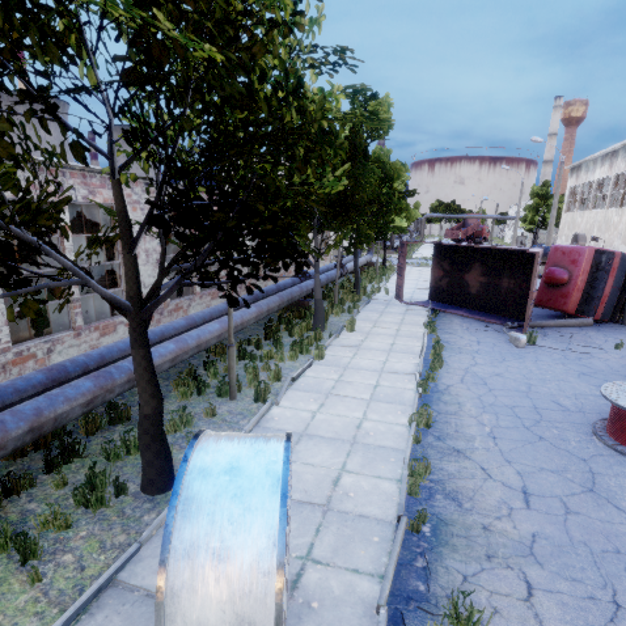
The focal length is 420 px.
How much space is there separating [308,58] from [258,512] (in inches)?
164

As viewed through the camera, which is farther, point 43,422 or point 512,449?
point 512,449

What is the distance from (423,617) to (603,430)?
6.35 metres

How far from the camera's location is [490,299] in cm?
1891

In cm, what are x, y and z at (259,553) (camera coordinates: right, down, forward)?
(-39, 176, 293)

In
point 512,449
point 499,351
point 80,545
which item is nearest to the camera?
point 80,545

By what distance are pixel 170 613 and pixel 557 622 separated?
3991 millimetres

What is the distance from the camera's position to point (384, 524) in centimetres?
557

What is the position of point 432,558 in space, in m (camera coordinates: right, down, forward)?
(1.47, 3.03, 4.92)

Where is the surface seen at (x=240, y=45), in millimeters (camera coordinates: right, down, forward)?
(-821, -3009, 4999)

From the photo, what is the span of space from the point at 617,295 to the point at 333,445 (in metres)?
16.4

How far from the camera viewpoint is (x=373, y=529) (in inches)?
215

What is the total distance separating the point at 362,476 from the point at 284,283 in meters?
13.0

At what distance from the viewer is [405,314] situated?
1888 centimetres

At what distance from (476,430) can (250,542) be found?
6578 mm

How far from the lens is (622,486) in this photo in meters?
6.54

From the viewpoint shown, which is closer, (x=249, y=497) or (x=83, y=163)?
(x=249, y=497)

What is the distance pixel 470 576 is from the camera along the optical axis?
186 inches

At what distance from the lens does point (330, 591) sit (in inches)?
177

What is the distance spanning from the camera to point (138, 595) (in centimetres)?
440

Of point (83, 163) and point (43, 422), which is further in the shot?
point (43, 422)

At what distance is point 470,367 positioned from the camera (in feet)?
39.7

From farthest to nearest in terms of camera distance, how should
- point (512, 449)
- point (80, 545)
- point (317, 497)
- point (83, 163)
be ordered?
point (512, 449)
point (317, 497)
point (80, 545)
point (83, 163)
